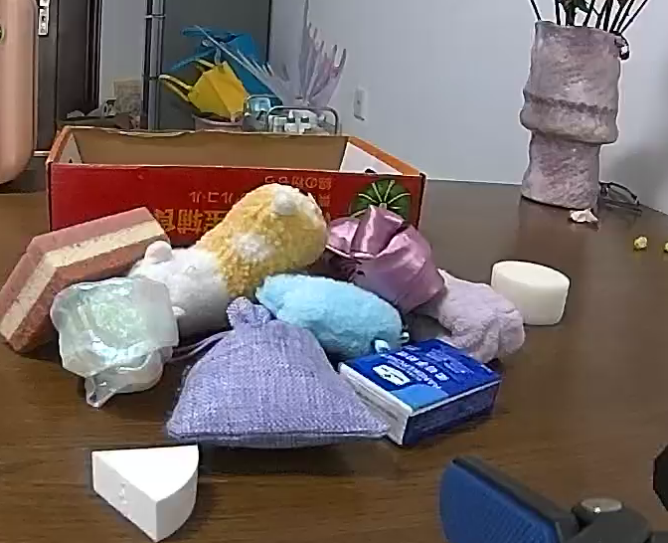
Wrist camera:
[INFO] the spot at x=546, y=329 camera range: 537 mm.
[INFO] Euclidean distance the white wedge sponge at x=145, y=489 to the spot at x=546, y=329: 355 mm.
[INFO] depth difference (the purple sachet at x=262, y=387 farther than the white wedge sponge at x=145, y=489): 60 mm.
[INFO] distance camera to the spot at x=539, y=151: 978 mm.
